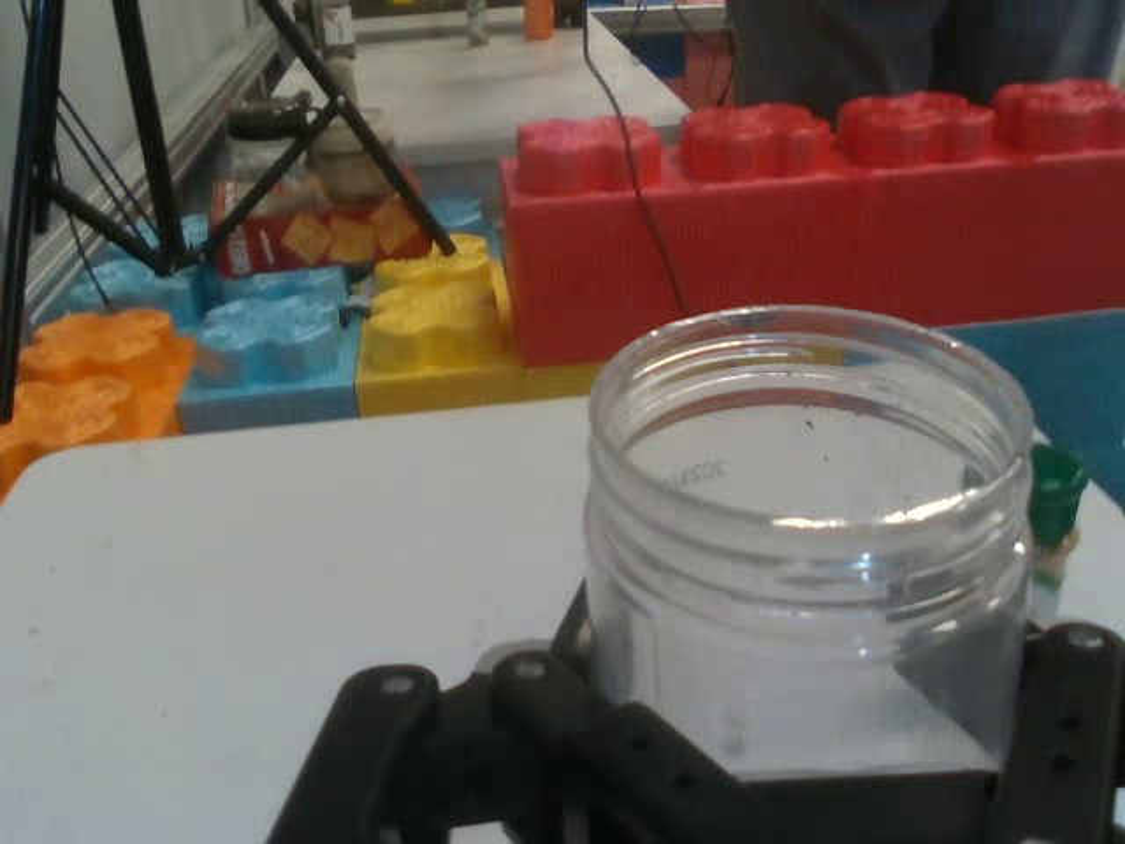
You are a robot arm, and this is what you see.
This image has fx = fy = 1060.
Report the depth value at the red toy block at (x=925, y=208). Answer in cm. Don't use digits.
Ninety-one centimetres.
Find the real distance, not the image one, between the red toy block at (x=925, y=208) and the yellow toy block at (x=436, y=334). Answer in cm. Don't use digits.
Forty-three centimetres.
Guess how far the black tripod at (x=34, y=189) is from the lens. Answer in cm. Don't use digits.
Seventy-nine centimetres.
